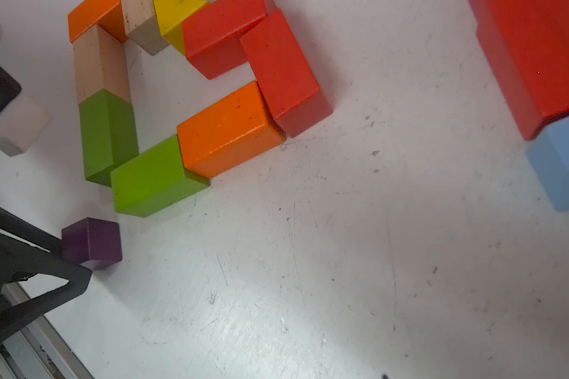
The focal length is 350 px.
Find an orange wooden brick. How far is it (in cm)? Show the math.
Location: (232, 131)
Edge pixels: (182, 155), (267, 112)
Size in the image = √((267 − 182)² + (155 − 112)²) = 95 px
Real size ≈ 6.1 cm
Depth = focal length × real size ÷ size in the image = 350 × 6.1 ÷ 95 = 22.5 cm
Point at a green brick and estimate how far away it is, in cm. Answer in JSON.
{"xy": [153, 182], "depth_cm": 23.0}
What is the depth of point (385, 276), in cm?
18.1
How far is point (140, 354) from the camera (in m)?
0.241
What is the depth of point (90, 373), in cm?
26.1
